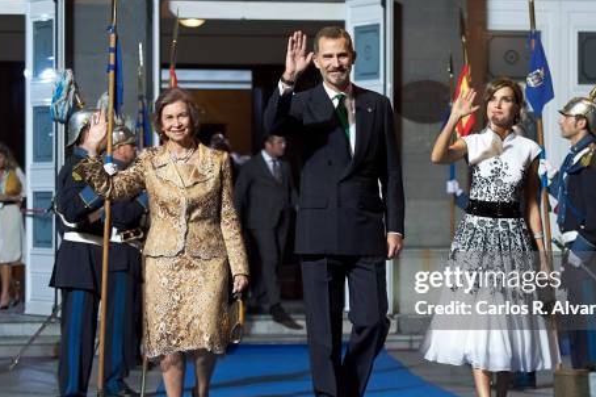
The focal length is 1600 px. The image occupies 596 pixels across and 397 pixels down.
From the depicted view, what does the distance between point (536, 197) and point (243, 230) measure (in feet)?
24.3

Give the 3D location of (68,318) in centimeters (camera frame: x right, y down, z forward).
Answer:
(-133, 70, 933)

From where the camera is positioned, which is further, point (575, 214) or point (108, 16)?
point (108, 16)

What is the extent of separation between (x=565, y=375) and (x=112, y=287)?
3268 millimetres

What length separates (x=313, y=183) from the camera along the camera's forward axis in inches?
315

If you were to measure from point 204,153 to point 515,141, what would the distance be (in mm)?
1614

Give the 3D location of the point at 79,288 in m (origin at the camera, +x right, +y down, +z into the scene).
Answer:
(-1.27, 0.52, 9.34)

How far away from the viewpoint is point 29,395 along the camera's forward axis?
11.0m

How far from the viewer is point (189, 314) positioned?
25.8ft

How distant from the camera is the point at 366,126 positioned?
26.2 feet

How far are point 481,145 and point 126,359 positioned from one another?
3.68 meters

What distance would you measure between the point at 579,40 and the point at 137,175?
837 centimetres

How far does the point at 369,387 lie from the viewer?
11139mm

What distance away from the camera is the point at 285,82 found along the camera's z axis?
7800 mm

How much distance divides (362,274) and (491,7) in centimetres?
792

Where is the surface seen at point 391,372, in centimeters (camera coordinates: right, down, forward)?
(72, 133, 1225)

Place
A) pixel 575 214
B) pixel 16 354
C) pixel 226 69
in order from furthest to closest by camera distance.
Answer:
pixel 226 69
pixel 16 354
pixel 575 214

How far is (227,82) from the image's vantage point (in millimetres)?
20695

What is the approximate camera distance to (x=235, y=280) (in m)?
7.92

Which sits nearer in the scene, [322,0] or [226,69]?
[322,0]

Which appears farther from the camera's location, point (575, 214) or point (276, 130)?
point (575, 214)

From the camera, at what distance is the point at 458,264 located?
8.26 meters

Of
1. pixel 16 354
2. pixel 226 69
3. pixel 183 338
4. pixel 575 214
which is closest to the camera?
pixel 183 338
